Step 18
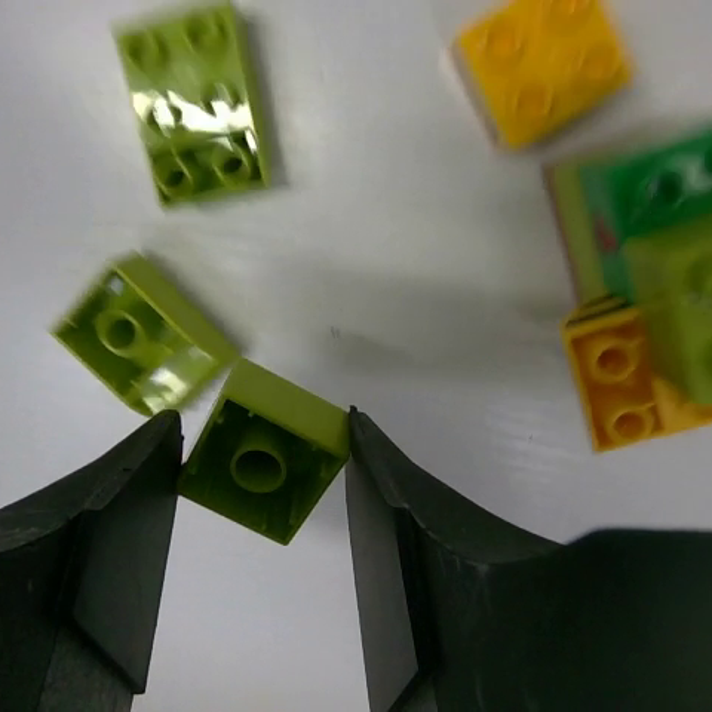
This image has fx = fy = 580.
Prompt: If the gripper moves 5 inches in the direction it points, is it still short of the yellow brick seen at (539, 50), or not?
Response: No.

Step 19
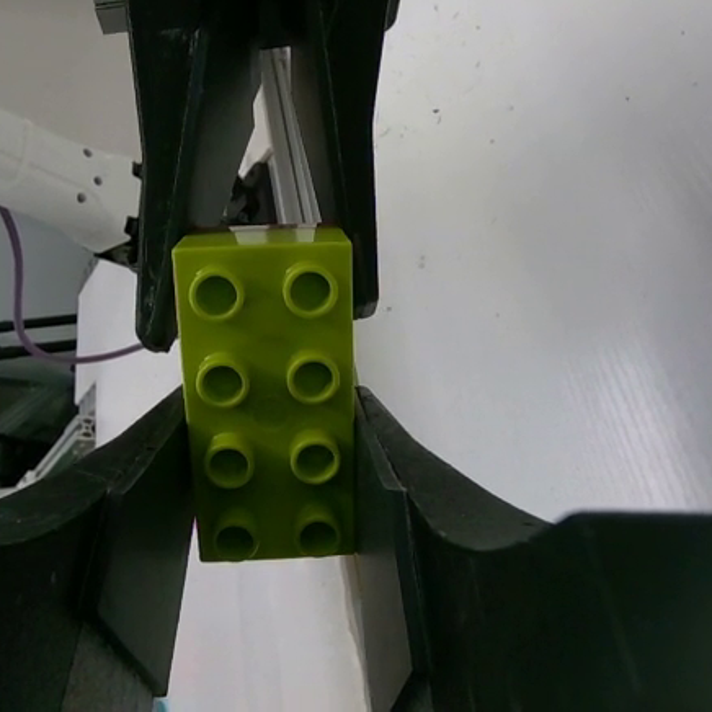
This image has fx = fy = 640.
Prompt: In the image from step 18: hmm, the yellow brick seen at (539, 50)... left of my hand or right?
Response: Right.

